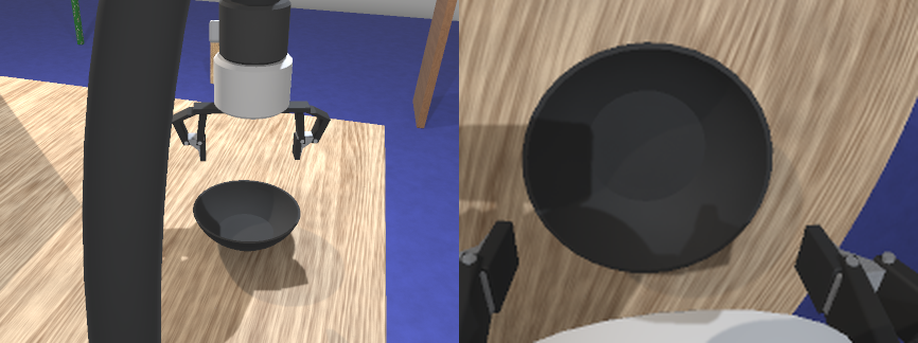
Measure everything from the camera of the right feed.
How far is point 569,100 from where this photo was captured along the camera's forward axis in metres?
0.193

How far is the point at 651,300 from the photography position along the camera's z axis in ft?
0.937

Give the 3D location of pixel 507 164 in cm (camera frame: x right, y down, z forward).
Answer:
(-11.3, -0.3, 22.5)

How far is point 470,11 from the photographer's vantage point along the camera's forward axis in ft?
0.598

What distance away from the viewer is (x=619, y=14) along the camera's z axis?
0.198 m

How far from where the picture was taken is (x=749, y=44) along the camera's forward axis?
0.707 feet

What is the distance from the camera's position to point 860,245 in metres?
1.186

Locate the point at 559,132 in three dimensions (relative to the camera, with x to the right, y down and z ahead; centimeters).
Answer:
(-7.1, -2.1, 20.3)

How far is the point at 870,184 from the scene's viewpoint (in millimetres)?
270

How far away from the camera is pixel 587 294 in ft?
0.905

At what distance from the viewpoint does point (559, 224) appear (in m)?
0.210
